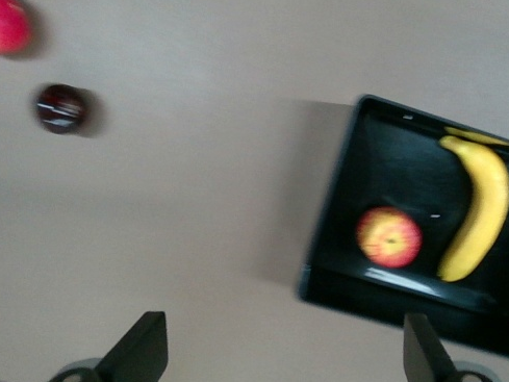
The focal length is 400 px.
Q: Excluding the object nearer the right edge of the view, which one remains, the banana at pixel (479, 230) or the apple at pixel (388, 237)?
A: the apple
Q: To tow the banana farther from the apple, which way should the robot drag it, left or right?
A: right
